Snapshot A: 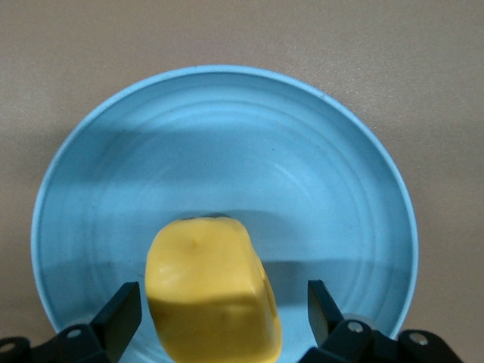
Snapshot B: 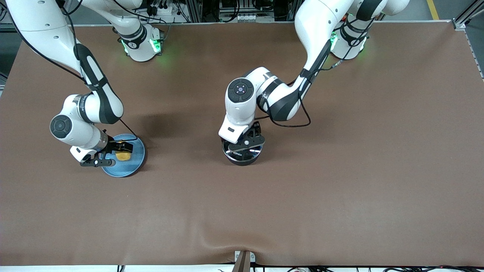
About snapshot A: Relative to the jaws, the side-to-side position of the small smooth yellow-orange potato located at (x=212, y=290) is 0.003 metres to the left.
